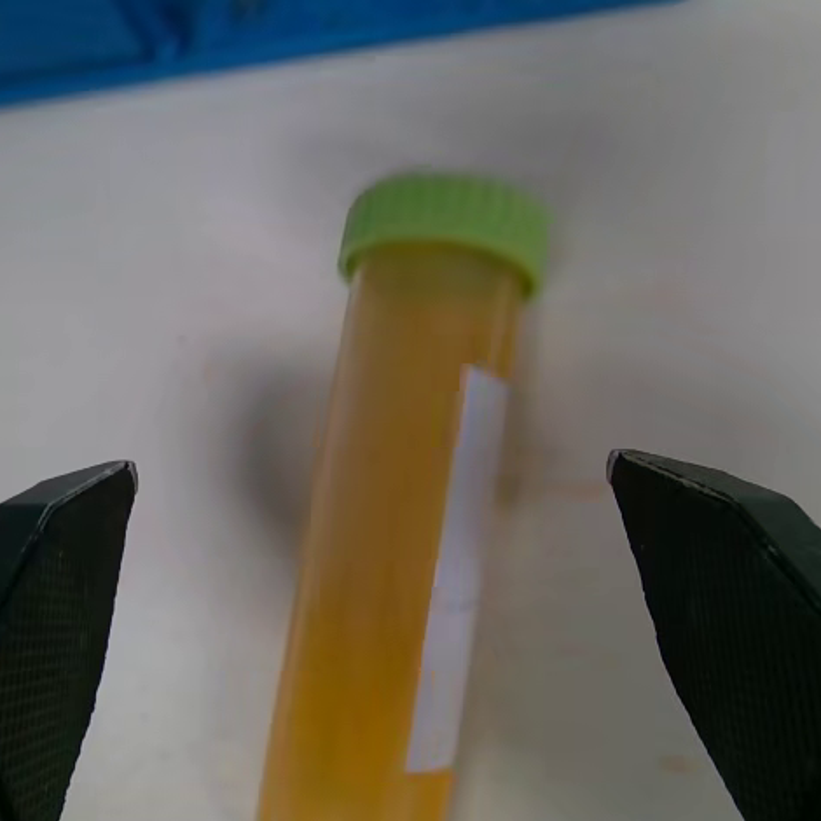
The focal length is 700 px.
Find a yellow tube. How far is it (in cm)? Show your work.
Location: (418, 559)
Opposite edges: (313, 499), (481, 523)
Size in the image = √((481 - 313)² + (523 - 499)²) = 170 px
Actual size ≈ 2.8 cm
Distance = focal length · actual size / size in the image = 700 · 2.8 / 170 = 11.5 cm
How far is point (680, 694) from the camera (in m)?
0.082
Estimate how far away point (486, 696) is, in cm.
12.1
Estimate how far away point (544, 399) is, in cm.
13.1
